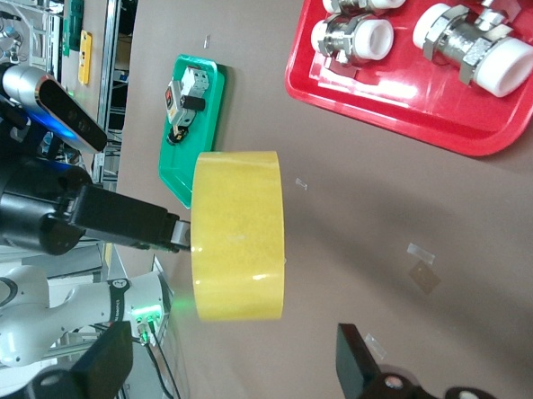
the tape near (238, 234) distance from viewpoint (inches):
8.5
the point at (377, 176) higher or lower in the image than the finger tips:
higher
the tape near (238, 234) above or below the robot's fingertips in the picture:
above
